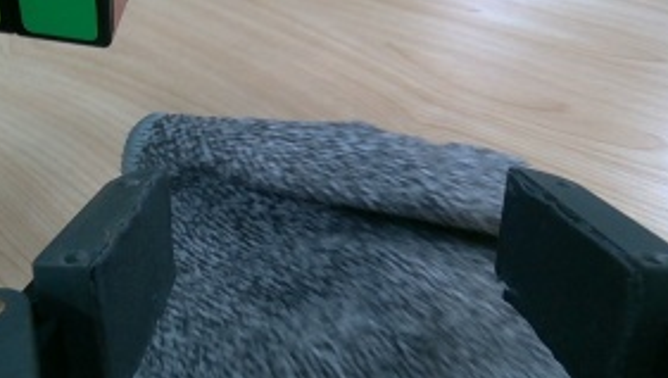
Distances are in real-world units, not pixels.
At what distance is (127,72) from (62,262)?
0.813 feet

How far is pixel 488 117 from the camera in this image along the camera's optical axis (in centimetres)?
24.3

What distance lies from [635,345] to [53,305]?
7.6 cm

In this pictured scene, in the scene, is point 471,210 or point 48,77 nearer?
point 471,210

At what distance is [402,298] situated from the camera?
6.71 inches

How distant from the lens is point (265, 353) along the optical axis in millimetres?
162

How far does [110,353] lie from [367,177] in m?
0.13

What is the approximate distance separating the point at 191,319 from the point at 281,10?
0.22 metres

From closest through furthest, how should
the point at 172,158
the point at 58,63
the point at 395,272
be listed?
the point at 395,272
the point at 172,158
the point at 58,63

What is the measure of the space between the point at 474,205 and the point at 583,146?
0.258ft

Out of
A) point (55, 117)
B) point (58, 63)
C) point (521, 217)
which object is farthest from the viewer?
point (58, 63)

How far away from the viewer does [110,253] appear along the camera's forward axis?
6.9 centimetres

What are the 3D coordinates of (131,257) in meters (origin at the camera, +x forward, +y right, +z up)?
(0.077, -0.031, -0.010)

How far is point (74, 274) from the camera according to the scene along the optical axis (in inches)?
2.54

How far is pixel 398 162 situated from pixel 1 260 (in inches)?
6.41

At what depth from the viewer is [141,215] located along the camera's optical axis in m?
0.08

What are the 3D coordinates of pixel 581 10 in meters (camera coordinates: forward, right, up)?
(0.300, 0.140, 0.102)

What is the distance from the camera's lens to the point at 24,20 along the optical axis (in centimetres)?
9.3

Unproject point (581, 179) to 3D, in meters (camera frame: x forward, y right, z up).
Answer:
(0.215, 0.099, 0.004)

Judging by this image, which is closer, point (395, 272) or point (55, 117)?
point (395, 272)

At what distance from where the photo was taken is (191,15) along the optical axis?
32.4cm

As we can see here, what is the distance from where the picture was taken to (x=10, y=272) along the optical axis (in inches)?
7.70

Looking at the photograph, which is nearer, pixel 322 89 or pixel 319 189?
pixel 319 189
